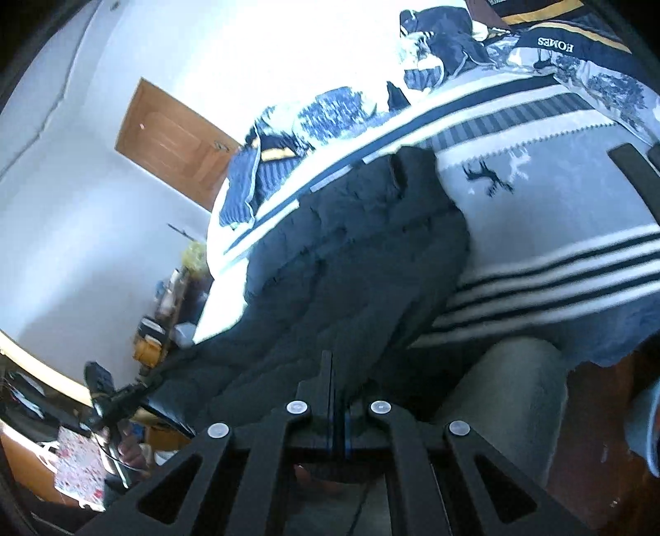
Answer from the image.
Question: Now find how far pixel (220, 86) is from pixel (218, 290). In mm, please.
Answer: 1841 millimeters

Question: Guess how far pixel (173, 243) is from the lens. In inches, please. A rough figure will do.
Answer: 88 inches

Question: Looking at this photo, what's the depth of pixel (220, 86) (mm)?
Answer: 1463 millimeters

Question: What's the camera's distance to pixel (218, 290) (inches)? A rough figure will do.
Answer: 41 inches

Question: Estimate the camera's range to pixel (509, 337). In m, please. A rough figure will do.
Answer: 0.23 meters

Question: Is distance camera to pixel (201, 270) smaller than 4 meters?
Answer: yes

